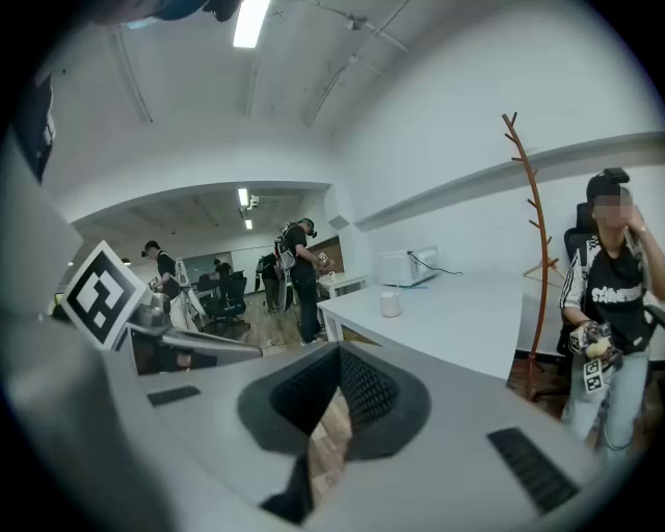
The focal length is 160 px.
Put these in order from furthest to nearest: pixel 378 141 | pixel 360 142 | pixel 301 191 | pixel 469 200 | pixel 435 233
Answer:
1. pixel 301 191
2. pixel 360 142
3. pixel 378 141
4. pixel 435 233
5. pixel 469 200

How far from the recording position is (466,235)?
1051 millimetres

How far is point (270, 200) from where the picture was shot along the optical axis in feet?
12.02

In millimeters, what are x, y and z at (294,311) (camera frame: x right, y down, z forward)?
(-905, 1042, 3341)

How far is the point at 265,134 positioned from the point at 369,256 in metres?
2.29

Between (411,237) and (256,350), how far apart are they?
1.69 meters

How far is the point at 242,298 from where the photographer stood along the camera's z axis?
2.63 m

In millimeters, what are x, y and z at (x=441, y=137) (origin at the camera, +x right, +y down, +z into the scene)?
(847, -1016, 913)

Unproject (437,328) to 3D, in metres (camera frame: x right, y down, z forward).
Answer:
(0.336, 0.212, 0.442)

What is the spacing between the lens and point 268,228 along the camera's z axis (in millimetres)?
5857

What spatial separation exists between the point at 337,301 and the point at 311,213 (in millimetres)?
3026

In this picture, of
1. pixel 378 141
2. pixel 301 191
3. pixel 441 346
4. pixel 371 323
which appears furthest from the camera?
pixel 301 191

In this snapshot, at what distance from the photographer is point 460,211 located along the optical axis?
105.0cm

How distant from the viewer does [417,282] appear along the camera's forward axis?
3.316 ft

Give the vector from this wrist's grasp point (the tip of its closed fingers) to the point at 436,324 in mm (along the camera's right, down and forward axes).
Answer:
(359, 157, 365)

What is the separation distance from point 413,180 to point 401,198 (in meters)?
0.21

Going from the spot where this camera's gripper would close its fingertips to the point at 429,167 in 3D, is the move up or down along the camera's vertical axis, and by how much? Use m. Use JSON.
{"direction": "up", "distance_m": 0.863}

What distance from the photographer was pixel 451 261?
119.7 cm

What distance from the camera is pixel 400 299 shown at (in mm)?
811

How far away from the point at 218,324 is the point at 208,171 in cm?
299.5

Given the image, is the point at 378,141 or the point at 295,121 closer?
the point at 378,141

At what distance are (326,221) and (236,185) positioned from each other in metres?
1.73

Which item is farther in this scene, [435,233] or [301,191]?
[301,191]

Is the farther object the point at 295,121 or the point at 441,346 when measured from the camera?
the point at 295,121

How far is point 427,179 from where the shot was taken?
1.13 metres

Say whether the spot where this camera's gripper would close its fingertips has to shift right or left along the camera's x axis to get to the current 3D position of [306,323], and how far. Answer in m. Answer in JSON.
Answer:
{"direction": "left", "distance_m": 0.374}

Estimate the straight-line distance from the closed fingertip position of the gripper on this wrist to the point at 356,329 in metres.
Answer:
0.60
